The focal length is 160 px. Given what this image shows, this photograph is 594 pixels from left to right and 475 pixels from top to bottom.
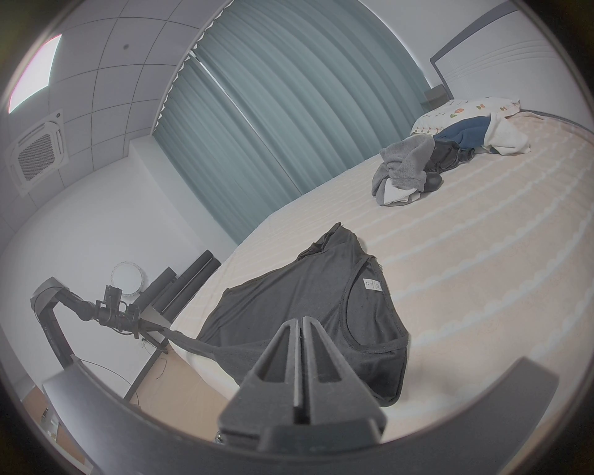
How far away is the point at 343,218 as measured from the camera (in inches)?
20.92

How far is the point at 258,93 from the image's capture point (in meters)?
1.289

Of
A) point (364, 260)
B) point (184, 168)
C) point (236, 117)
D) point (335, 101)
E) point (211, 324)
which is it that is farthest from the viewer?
point (184, 168)

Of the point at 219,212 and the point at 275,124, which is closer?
the point at 275,124

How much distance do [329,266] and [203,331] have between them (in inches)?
19.06

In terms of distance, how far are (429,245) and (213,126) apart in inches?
93.34

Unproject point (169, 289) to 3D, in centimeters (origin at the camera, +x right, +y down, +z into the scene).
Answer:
(-173.2, 70.4, 178.0)

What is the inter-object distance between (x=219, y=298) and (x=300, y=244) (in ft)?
1.425

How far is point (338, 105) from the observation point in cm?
119.3

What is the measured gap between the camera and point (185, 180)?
2.289 meters

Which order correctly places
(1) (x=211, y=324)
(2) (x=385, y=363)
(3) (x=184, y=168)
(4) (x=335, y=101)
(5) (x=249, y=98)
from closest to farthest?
(2) (x=385, y=363), (1) (x=211, y=324), (4) (x=335, y=101), (5) (x=249, y=98), (3) (x=184, y=168)

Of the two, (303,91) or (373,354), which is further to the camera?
(303,91)

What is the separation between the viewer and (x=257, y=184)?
1972mm

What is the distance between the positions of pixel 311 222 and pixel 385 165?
37.5cm

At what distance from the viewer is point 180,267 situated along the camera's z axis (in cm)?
204.5

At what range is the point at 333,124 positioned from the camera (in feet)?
4.320

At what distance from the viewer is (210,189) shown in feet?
7.392

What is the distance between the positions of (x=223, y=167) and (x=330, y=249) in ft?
7.013

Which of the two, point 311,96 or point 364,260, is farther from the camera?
point 311,96

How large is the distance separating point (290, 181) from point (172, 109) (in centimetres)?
216.8

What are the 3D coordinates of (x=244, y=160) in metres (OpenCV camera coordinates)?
(-0.641, -0.953, 1.817)

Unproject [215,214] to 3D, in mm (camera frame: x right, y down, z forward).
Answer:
(-1369, -401, 2529)

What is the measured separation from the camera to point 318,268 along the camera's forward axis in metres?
0.386
